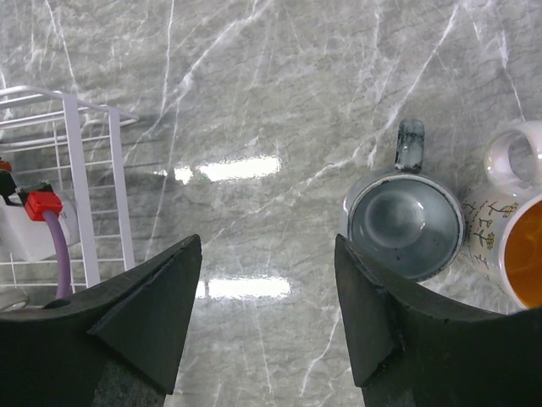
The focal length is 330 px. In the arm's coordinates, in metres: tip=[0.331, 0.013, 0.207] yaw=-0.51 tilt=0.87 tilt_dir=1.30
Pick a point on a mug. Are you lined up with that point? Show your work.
Mug: pixel (503, 211)
Spot straight below the gripper: (325, 212)
Gap right in the image ≈ 0.127 m
Gap up in the image ≈ 0.010 m
Image right, in the arm's axes = (cos(yaw), sin(yaw)) = (cos(-0.51), sin(-0.51)) = (0.873, -0.488)
Image up, in the arm's axes = (-sin(yaw), cos(yaw)) = (0.488, 0.873)
Move = gap right × image right + gap up × image up = 0.127 × (0.873, -0.488) + 0.010 × (0.488, 0.873) = (0.116, -0.053) m
Target = tip + move = (0.331, 0.013) + (0.116, -0.053) = (0.447, -0.040) m
Length of the move = √(0.116² + (-0.053)²) = 0.128 m
Lined up (within 0.02 m)? 0.128 ≥ 0.02, so no
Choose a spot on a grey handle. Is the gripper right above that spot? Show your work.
Grey handle: pixel (411, 137)
Spot straight below the gripper: (325, 212)
Gap right in the image ≈ 0.073 m
Gap up in the image ≈ 0.062 m
Image right, in the arm's axes = (cos(yaw), sin(yaw)) = (cos(-0.51), sin(-0.51)) = (0.873, -0.488)
Image up, in the arm's axes = (-sin(yaw), cos(yaw)) = (0.488, 0.873)
Move = gap right × image right + gap up × image up = 0.073 × (0.873, -0.488) + 0.062 × (0.488, 0.873) = (0.094, 0.019) m
Target = tip + move = (0.331, 0.013) + (0.094, 0.019) = (0.425, 0.032) m
Length of the move = √(0.094² + 0.019²) = 0.096 m
Lined up (within 0.02 m)? 0.096 ≥ 0.02, so no
